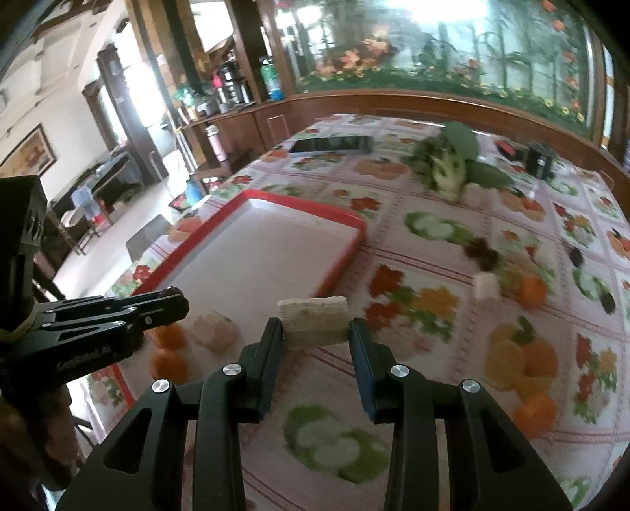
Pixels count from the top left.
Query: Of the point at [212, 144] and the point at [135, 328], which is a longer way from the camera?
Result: The point at [212, 144].
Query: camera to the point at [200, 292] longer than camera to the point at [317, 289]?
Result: Yes.
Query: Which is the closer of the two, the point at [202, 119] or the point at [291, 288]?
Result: The point at [291, 288].
